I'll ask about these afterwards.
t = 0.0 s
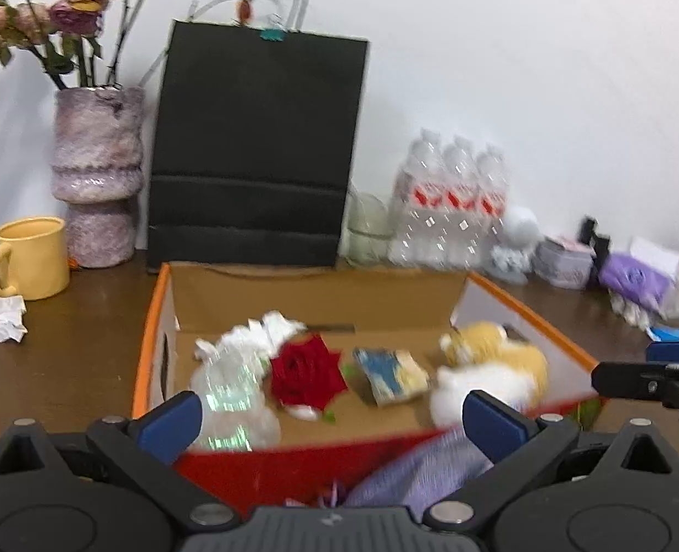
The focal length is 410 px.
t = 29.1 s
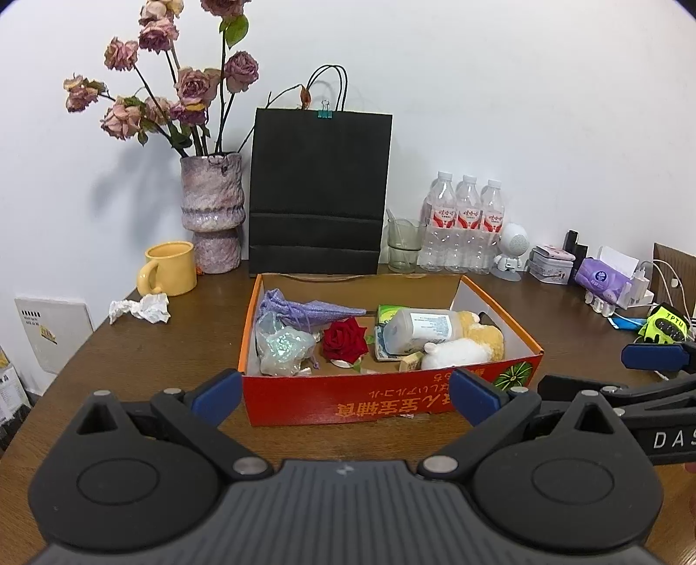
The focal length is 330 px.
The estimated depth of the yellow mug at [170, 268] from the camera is 511 millimeters.
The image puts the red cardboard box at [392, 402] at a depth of 308 millimeters.
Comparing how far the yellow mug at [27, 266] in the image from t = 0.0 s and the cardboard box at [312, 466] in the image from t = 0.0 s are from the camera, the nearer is the cardboard box.
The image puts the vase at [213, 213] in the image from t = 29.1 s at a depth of 567 millimeters.
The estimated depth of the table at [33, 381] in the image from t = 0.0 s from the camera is 265 millimeters.
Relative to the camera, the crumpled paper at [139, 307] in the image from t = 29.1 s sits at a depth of 454 millimeters.
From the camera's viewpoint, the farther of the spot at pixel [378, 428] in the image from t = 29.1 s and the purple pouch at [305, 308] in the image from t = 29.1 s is the purple pouch at [305, 308] in the image from t = 29.1 s.
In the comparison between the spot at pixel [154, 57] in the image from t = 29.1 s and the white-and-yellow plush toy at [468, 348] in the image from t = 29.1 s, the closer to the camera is the white-and-yellow plush toy at [468, 348] in the image from t = 29.1 s.
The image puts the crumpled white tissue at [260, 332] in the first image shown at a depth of 338 millimeters.
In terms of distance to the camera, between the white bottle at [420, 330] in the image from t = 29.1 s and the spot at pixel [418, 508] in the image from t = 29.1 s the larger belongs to the white bottle at [420, 330] in the image from t = 29.1 s.
